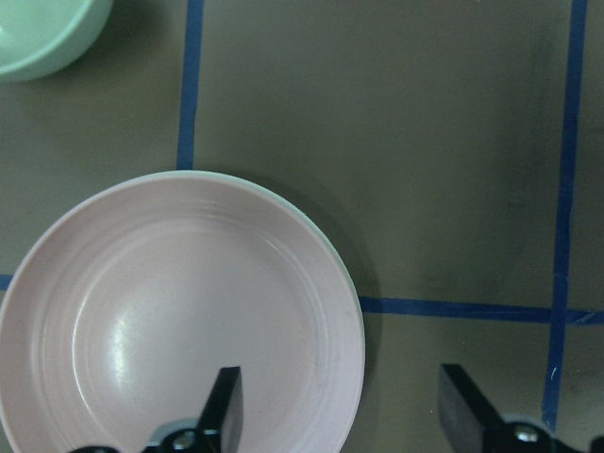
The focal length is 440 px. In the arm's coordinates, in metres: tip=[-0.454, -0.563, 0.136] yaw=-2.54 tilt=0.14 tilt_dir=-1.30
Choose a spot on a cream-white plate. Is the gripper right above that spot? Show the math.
Cream-white plate: at (179, 276)
Going straight down, the gripper lands at: (315, 322)
Gap right in the picture ~ -0.088 m
Gap up in the picture ~ 0.030 m
Picture right, in the arm's axes = (cos(yaw), sin(yaw)) = (cos(-2.54), sin(-2.54)) = (-0.824, -0.566)
Picture up, in the arm's axes = (-sin(yaw), cos(yaw)) = (0.566, -0.824)
Move = gap right * picture right + gap up * picture up = -0.088 * (-0.824, -0.566) + 0.030 * (0.566, -0.824) = (0.089, 0.025) m
Target = tip + move = (-0.454, -0.563) + (0.089, 0.025) = (-0.365, -0.538) m
Distance to move = sqrt(0.089**2 + 0.025**2) = 0.092 m
Lined up (within 0.02 m)? 0.092 >= 0.02, so no
